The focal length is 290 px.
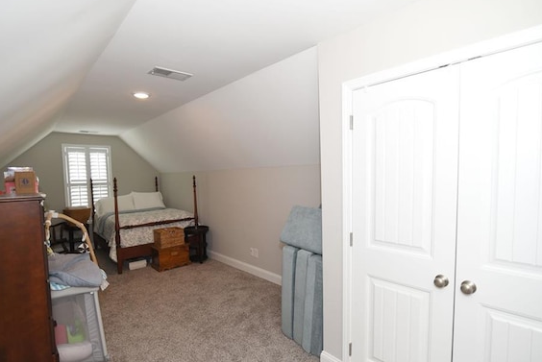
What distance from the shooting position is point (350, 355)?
1991 mm

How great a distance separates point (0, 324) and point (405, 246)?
7.50ft

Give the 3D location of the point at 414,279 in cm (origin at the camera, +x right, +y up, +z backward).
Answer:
(82, -57, -169)

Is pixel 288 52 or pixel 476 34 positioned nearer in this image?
pixel 476 34

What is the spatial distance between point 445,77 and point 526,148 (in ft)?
1.62

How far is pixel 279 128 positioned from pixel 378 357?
7.30 feet

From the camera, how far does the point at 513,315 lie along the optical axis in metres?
1.39

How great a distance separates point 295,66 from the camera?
248 centimetres

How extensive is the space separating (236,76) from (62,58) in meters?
1.44

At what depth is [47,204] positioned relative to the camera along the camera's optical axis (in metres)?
5.34

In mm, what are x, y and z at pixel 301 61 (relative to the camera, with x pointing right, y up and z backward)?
(239, 955, -2408)

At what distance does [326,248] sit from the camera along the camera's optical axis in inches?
83.5

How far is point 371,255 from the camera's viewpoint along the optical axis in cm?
187

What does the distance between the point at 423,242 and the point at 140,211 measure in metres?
5.10

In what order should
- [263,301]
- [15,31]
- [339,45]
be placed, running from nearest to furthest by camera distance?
1. [15,31]
2. [339,45]
3. [263,301]

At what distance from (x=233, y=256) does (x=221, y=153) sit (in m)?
1.61

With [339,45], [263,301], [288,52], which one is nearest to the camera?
[339,45]

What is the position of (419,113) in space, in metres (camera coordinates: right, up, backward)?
(0.80, 0.36, -1.65)

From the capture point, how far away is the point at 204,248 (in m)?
4.77

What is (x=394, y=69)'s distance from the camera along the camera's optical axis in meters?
1.70

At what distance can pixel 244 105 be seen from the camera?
320 centimetres

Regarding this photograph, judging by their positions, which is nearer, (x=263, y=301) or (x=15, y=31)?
(x=15, y=31)

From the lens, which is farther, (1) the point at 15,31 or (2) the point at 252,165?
(2) the point at 252,165
